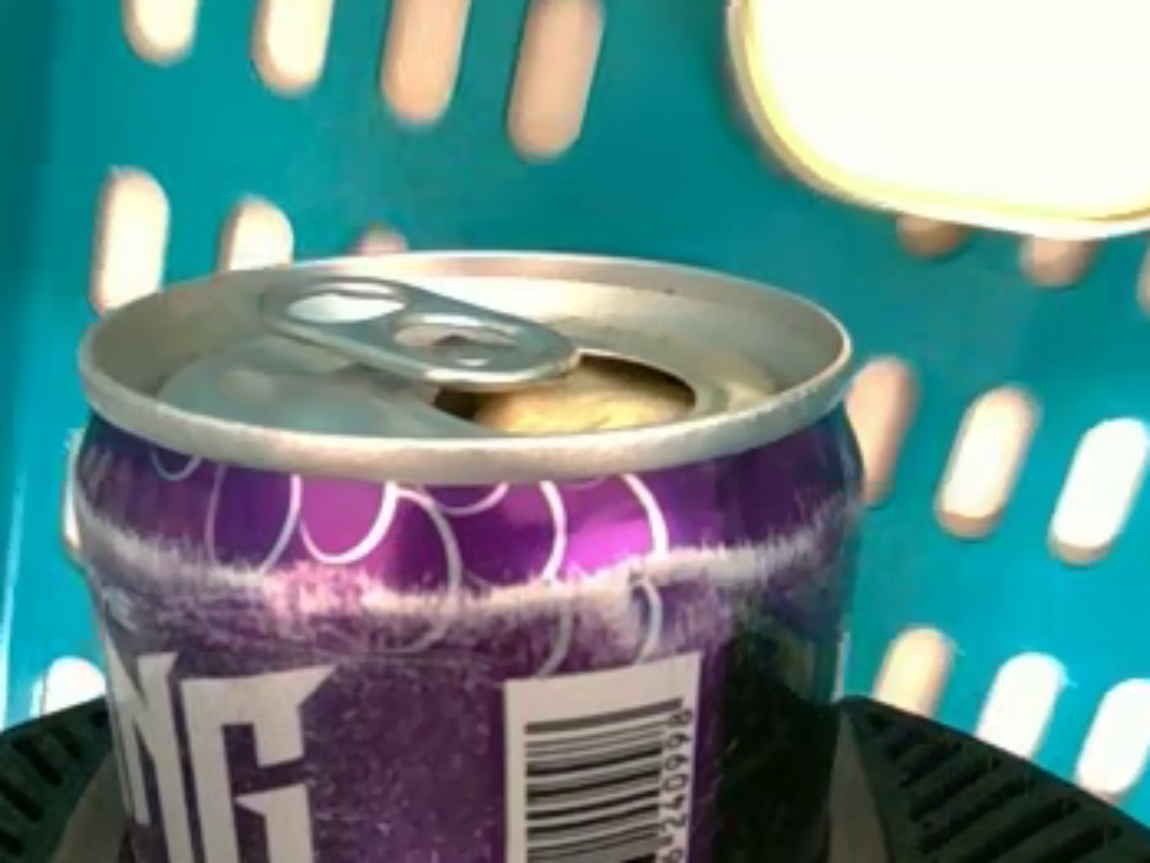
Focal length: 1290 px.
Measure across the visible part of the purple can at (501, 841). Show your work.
Real size ≈ 5.2 cm
Edge pixels: (133, 841), (822, 841)
Size in pixels = 822 - 133 = 689 px
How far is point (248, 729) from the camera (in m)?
0.083
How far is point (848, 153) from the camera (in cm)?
12.8
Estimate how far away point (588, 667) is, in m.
0.080
